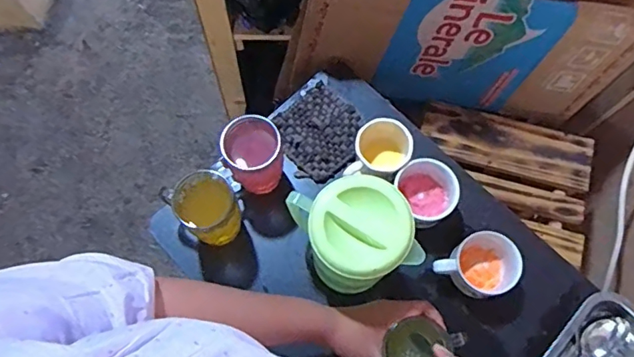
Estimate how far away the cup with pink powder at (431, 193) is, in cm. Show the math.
Edges: (412, 159), (443, 219)
Actual size ≈ 9.3 cm
Apparent size = √((443 - 412)² + (219 - 159)²) = 68 px
Focal length ≈ 520 px
Depth = focal length × actual size / apparent size = 520 × 9.3 / 68 = 71.1 cm
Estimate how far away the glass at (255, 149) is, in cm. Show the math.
Edges: (252, 114), (252, 193)
Actual size ≈ 10.8 cm
Apparent size = 193 - 114 = 79 px
Depth = focal length × actual size / apparent size = 520 × 10.8 / 79 = 71.1 cm
